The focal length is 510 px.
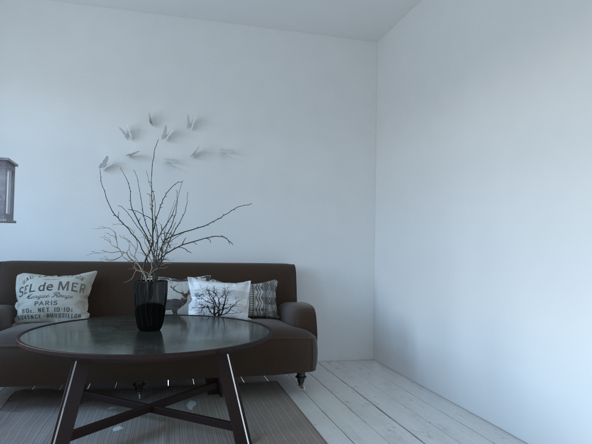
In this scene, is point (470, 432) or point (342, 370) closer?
point (470, 432)

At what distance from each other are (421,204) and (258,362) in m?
1.61

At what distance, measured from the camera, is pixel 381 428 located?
9.05 feet

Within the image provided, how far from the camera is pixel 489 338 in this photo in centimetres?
290

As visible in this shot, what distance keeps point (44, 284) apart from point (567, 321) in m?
3.13

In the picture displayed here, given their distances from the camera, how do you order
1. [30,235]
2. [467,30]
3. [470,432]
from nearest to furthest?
[470,432]
[467,30]
[30,235]

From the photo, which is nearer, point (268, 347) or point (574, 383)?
point (574, 383)

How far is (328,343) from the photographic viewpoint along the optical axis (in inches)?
172

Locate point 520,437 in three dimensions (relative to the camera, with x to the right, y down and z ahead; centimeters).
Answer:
(115, 106, 264)

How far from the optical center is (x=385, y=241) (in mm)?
4301

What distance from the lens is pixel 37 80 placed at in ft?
12.7

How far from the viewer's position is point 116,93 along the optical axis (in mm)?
4003

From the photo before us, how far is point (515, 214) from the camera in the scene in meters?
2.72

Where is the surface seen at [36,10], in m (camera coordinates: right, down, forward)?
(-1.96, -1.67, 3.87)

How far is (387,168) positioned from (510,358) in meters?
2.02

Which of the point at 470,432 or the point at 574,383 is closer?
the point at 574,383

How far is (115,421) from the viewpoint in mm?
2520

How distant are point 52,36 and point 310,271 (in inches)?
107

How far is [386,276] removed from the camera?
14.0 feet

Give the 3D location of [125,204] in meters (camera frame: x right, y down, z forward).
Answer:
(-1.33, -0.21, 4.00)

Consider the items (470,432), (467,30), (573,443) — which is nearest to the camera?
(573,443)

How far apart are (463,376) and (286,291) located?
4.83ft

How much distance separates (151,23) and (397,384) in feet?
11.0
